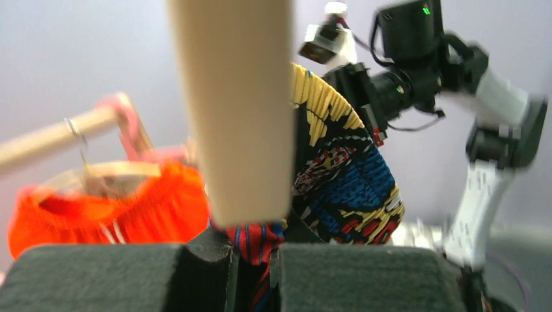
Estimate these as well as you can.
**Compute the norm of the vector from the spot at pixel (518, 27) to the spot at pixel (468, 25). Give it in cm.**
9.0

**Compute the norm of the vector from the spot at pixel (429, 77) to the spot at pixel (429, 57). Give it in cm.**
2.4

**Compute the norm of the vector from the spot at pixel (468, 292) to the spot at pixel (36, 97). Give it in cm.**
124.4

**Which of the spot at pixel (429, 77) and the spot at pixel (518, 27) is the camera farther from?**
spot at pixel (518, 27)

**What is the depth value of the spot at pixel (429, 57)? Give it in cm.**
32.8

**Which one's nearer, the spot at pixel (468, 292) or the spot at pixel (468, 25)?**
spot at pixel (468, 292)

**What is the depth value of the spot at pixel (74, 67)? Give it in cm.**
82.6

